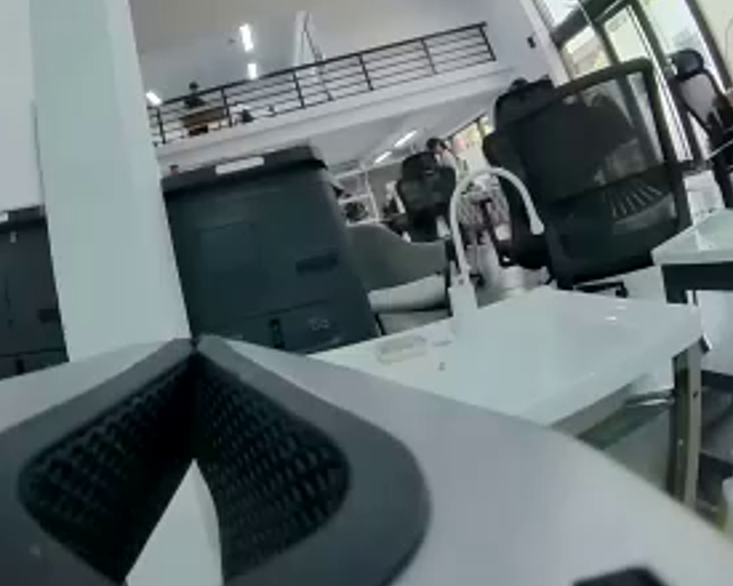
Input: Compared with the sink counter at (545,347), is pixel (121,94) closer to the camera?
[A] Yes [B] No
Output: A
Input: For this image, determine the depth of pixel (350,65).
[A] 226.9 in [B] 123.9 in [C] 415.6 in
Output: A
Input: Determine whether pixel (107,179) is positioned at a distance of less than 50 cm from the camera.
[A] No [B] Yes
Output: A
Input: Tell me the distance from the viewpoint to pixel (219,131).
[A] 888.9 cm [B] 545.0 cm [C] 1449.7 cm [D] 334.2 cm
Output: B
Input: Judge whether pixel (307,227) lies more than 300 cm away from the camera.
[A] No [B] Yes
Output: A
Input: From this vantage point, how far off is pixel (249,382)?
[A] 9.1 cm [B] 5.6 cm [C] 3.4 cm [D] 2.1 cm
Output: A
